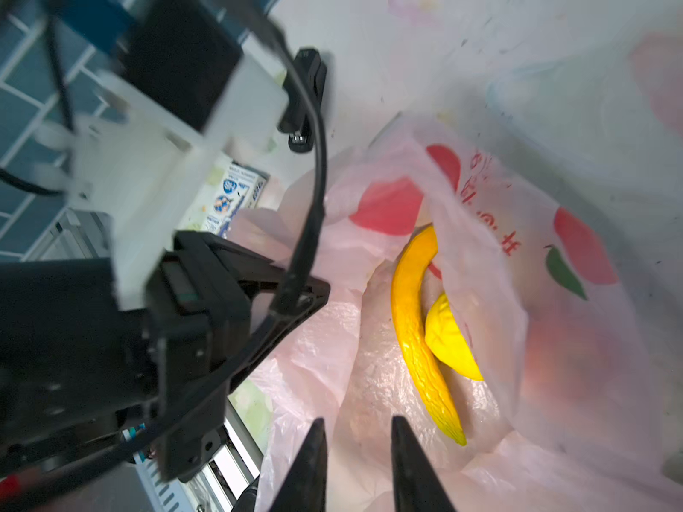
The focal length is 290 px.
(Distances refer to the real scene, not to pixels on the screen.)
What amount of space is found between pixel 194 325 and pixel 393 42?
1.239 feet

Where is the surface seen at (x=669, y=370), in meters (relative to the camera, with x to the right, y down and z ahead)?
(0.267, 0.087, 0.218)

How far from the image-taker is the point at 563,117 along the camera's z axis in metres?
0.275

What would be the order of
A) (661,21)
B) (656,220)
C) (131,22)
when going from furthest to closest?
(661,21) > (656,220) > (131,22)

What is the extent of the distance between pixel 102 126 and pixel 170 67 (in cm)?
2.7

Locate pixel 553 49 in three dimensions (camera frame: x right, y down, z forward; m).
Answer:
(0.216, -0.197, 0.289)

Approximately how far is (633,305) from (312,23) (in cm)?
45.5

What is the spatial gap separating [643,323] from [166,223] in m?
0.344

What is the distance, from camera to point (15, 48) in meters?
0.323

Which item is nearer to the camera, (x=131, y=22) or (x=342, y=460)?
(x=131, y=22)

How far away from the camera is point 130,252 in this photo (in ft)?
0.306

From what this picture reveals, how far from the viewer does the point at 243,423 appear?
31.8 centimetres

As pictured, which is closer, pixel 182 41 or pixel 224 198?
pixel 182 41

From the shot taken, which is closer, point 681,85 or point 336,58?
point 681,85

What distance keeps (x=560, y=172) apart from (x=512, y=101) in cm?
8.4

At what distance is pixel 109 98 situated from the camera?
8.6cm

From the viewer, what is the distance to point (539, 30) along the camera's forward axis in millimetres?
297

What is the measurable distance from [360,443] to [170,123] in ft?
0.950

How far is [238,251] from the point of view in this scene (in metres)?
0.146

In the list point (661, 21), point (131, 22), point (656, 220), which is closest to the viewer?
point (131, 22)

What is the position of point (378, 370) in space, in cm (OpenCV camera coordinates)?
(3.8, 10.8, 28.4)

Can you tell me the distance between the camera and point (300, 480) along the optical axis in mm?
66

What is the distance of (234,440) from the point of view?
31.7 cm
